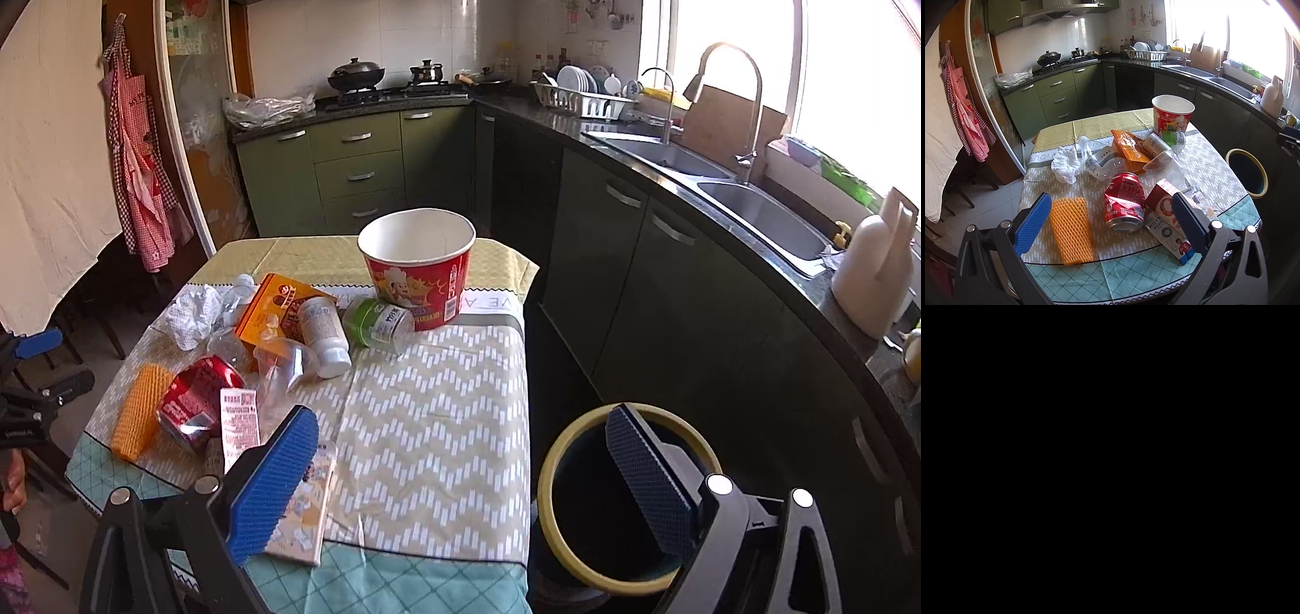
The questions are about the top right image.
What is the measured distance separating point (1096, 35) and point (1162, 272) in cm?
257.6

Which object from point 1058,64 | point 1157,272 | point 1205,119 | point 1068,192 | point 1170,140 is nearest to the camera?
point 1157,272

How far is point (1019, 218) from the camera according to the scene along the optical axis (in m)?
0.072

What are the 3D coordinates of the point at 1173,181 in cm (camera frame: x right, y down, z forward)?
(13.6, 5.9, 28.9)

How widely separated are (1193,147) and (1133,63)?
1136 millimetres

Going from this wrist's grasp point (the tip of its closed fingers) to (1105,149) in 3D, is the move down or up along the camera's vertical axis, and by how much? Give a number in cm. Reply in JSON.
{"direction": "up", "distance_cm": 4.6}

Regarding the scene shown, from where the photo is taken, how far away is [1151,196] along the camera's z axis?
0.250m

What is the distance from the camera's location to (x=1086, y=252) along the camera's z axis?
0.198m

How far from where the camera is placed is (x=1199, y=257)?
17.8 cm

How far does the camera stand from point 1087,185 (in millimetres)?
330

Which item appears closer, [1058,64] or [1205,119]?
[1205,119]

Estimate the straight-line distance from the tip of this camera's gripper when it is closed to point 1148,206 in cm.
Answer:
15.9

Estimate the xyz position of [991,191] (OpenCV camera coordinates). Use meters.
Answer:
(-1.329, 0.420, 1.146)

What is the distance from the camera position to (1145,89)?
1198mm

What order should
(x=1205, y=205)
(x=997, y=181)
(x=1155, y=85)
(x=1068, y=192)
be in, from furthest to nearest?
(x=997, y=181) → (x=1155, y=85) → (x=1068, y=192) → (x=1205, y=205)

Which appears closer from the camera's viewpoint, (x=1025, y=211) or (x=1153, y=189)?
(x=1025, y=211)

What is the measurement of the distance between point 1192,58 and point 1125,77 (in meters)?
0.740

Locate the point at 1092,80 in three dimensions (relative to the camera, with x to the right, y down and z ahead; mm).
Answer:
(-233, -932, 1649)

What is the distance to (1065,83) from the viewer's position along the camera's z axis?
1.505 m

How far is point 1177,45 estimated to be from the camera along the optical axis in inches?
44.46

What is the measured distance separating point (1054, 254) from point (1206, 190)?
360 millimetres

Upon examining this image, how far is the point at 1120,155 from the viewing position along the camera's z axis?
31.6 centimetres

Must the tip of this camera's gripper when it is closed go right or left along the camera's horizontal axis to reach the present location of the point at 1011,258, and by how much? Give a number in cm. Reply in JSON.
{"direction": "left", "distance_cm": 4.5}

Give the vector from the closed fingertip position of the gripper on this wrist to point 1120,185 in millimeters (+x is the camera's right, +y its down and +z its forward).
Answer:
(17, 24, 130)

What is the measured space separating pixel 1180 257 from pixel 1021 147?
1.820 m

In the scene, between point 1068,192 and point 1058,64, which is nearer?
point 1068,192

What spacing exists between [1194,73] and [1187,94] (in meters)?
0.302
